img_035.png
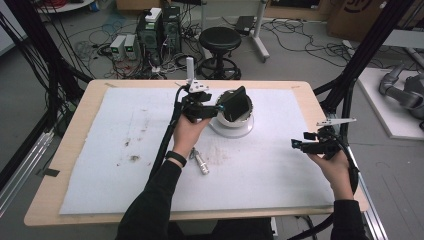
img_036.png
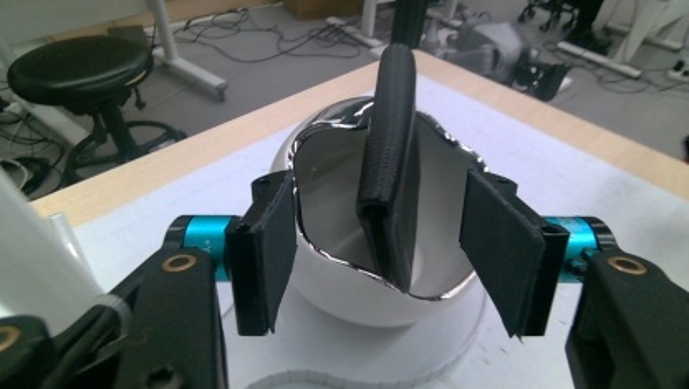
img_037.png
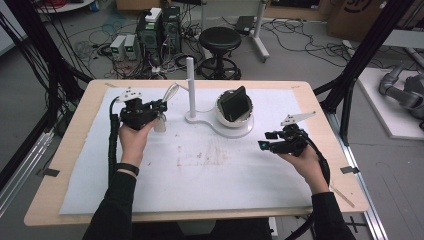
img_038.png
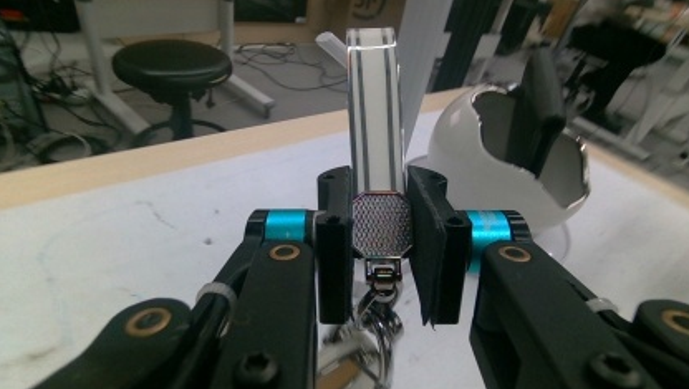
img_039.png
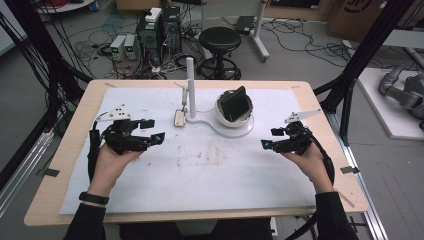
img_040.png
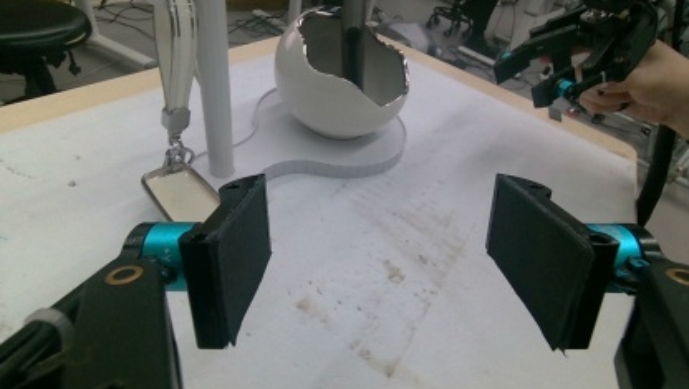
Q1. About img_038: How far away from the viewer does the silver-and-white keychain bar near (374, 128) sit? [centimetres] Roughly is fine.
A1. 12 cm

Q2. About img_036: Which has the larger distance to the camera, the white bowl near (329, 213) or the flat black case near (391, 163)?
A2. The white bowl

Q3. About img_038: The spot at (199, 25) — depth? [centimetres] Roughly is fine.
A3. 171 cm

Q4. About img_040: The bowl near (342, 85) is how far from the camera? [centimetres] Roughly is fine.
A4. 30 cm

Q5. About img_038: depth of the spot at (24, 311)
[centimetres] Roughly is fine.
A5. 20 cm

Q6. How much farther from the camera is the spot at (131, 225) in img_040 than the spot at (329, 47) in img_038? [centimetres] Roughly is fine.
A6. 12 cm

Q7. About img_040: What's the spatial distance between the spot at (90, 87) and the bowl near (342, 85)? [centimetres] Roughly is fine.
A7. 30 cm

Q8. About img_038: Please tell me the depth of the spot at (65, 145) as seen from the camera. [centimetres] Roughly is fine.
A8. 127 cm

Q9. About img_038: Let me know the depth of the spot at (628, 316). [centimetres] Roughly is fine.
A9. 28 cm

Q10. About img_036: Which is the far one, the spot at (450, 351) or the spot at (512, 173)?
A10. The spot at (512, 173)

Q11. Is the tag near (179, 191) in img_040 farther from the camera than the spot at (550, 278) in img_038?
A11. Yes

